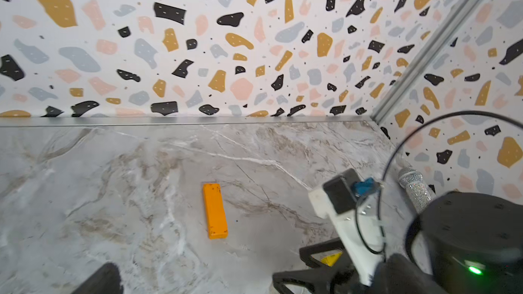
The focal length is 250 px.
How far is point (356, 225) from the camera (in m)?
0.231
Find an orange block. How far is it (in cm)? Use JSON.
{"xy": [211, 189], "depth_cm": 43.3}
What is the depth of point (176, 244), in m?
0.369
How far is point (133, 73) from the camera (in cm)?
47.0
